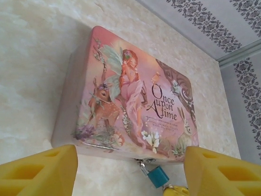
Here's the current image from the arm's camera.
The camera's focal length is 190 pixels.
Relative to the gripper, the pink tin at (137,101) is on the right.
The gripper's remaining advance to be level with the pink tin at (137,101) is 6.9 inches.
